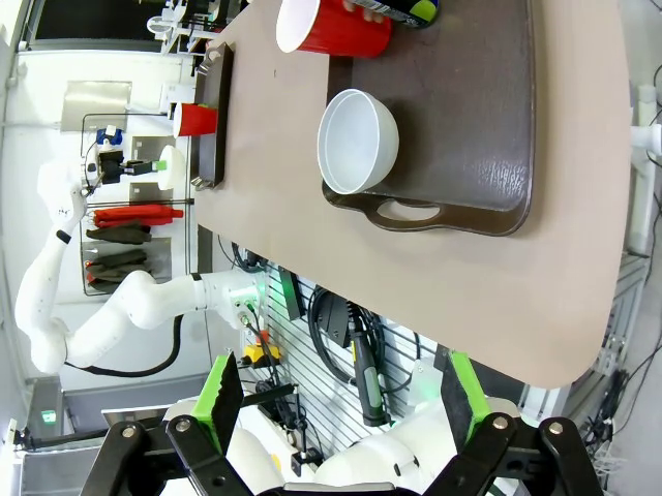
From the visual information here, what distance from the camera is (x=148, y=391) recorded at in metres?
3.786

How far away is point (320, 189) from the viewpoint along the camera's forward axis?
54.0 centimetres

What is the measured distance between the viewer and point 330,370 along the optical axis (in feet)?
2.636

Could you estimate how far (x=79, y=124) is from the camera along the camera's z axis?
9.479ft

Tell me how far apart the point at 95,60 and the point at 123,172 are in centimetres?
315.7

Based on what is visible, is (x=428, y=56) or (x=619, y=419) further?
(x=619, y=419)

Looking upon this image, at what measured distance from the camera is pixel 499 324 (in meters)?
0.312

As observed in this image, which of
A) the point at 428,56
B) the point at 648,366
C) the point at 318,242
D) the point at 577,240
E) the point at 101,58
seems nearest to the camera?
the point at 577,240

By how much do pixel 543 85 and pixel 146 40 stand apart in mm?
3948

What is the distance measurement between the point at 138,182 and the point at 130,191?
12.4cm

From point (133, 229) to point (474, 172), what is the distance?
3.855 meters

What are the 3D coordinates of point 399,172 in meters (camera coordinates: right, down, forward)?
(0.069, -0.092, 0.399)

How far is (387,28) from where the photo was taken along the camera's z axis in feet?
1.233

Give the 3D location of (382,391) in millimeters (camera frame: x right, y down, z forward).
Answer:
(85, 249, 659)

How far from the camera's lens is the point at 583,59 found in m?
0.216

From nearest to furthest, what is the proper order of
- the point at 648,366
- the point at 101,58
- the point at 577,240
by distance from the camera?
the point at 577,240, the point at 648,366, the point at 101,58

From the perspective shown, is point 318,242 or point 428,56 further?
point 318,242

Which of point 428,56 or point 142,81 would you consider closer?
point 428,56

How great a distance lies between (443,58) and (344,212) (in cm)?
23.6

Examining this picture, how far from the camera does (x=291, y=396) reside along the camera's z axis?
3.282 feet

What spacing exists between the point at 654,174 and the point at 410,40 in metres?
0.792

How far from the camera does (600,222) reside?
0.227 metres

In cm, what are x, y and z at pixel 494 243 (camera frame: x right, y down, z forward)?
(14.0, -1.2, 31.1)
